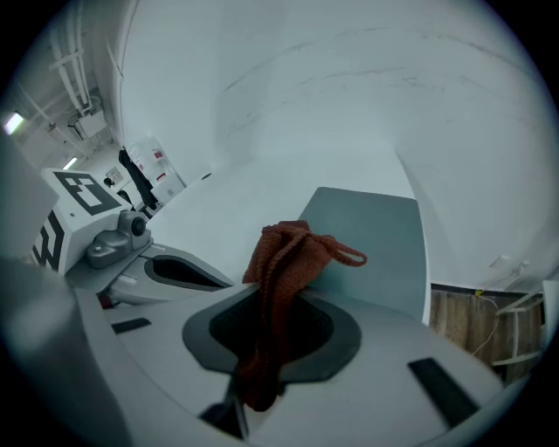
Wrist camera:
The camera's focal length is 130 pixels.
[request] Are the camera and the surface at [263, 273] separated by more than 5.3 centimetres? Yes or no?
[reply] yes
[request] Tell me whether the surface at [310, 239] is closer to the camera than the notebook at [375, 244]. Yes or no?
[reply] yes
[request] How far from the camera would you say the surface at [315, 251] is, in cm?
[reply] 8.8 centimetres
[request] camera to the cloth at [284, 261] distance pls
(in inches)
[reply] 3.6 inches
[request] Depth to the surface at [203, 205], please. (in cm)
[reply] 37.7 centimetres
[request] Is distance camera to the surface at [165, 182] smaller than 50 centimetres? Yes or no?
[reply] no
